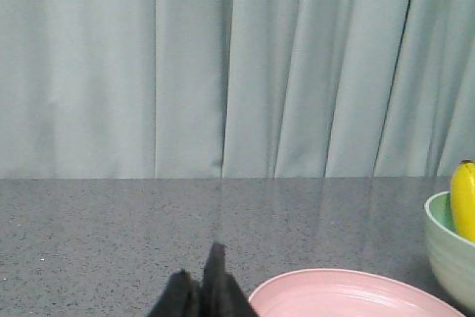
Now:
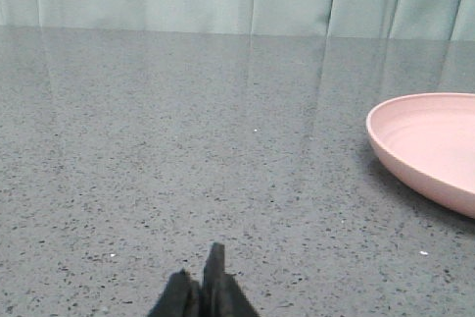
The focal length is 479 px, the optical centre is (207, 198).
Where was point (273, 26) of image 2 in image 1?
[175, 171]
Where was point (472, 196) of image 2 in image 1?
out of view
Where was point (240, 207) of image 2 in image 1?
out of view
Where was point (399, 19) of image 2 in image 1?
[281, 161]
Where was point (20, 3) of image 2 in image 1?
out of view
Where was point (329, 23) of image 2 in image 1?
[223, 166]
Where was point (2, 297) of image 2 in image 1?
out of view
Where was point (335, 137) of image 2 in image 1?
hidden
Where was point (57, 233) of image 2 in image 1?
out of view
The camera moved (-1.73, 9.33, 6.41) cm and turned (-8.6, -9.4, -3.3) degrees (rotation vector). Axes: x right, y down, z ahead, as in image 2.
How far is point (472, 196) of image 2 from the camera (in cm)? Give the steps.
In image 1: out of view, so can't triangulate
Depth ≈ 25.3 cm
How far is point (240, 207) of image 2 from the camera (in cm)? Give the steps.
In image 1: out of view, so can't triangulate
Depth ≈ 28.2 cm
